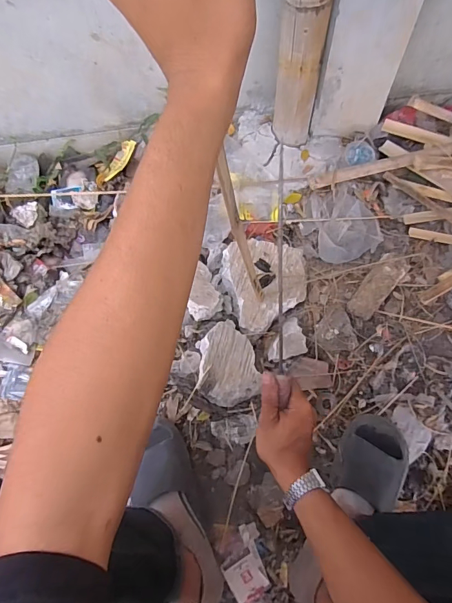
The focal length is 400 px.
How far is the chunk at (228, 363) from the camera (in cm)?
80.3
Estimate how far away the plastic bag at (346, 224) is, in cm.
95.7
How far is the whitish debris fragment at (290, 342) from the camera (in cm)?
84.3
